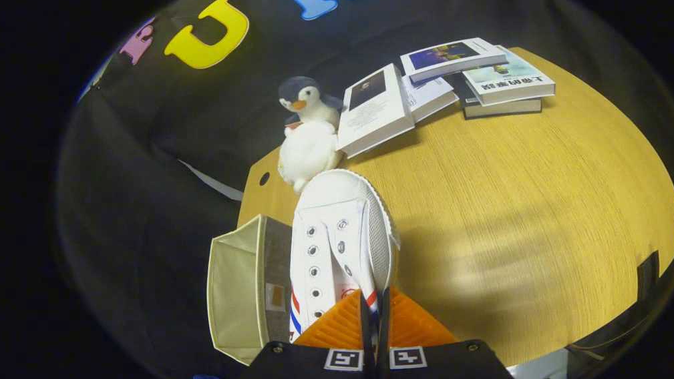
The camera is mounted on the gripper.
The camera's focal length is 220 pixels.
Find the distance between the storage box located at (238, 291) and the camera. Use cm. Digits only. 37.5
Find the distance between the plush penguin located at (305, 134) and the camera. Use cm. Digits only. 47.7
Find the distance between the spot at (203, 186) and the camera. Use cm. Digits only. 101.8
Find the distance between the wooden table located at (509, 224) and the camera. Use cm. Digits only. 23.1
Find the distance between the spot at (306, 253) and the camera. Use cm. Digits only. 16.1
